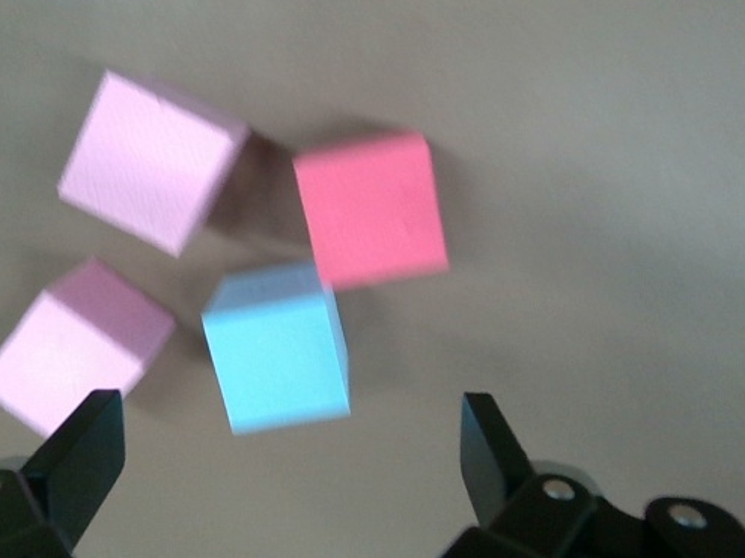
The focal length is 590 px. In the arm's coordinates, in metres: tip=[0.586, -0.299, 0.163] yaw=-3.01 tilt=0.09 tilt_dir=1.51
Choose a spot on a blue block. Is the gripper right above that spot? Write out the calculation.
Blue block: pixel (271, 319)
Going straight down, the gripper lands at: (310, 294)
Gap right in the picture ≈ -0.018 m
Gap up in the picture ≈ -0.010 m
Picture right, in the arm's axes = (cos(yaw), sin(yaw)) = (cos(-3.01), sin(-3.01)) = (-0.991, -0.131)
Picture up, in the arm's axes = (-sin(yaw), cos(yaw)) = (0.131, -0.991)
Move = gap right · picture right + gap up · picture up = -0.018 · (-0.991, -0.131) + (-0.010) · (0.131, -0.991) = (0.017, 0.012) m
New position = tip + move = (0.586, -0.299) + (0.017, 0.012) = (0.603, -0.287) m
Length of the move = √(0.017² + 0.012²) = 0.021 m
Lined up (within 0.02 m)? 0.021 ≥ 0.02, so no
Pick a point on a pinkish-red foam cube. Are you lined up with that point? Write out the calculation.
Pinkish-red foam cube: pixel (369, 194)
Going straight down, the gripper lands at: (310, 294)
Gap right in the picture ≈ 0.028 m
Gap up in the picture ≈ 0.049 m
Picture right, in the arm's axes = (cos(yaw), sin(yaw)) = (cos(-3.01), sin(-3.01)) = (-0.991, -0.131)
Picture up, in the arm's axes = (-sin(yaw), cos(yaw)) = (0.131, -0.991)
Move = gap right · picture right + gap up · picture up = 0.028 · (-0.991, -0.131) + 0.049 · (0.131, -0.991) = (-0.021, -0.052) m
New position = tip + move = (0.586, -0.299) + (-0.021, -0.052) = (0.565, -0.351) m
Length of the move = √((-0.021)² + (-0.052)²) = 0.056 m
Lined up (within 0.02 m)? 0.056 ≥ 0.02, so no
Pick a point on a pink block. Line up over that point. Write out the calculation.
Pink block: pixel (91, 333)
Going straight down, the gripper lands at: (310, 294)
Gap right in the picture ≈ -0.106 m
Gap up in the picture ≈ -0.018 m
Picture right, in the arm's axes = (cos(yaw), sin(yaw)) = (cos(-3.01), sin(-3.01)) = (-0.991, -0.131)
Picture up, in the arm's axes = (-sin(yaw), cos(yaw)) = (0.131, -0.991)
Move = gap right · picture right + gap up · picture up = -0.106 · (-0.991, -0.131) + (-0.018) · (0.131, -0.991) = (0.103, 0.032) m
New position = tip + move = (0.586, -0.299) + (0.103, 0.032) = (0.689, -0.267) m
Length of the move = √(0.103² + 0.032²) = 0.108 m
Lined up before moving (within 0.02 m)? 0.108 ≥ 0.02, so no
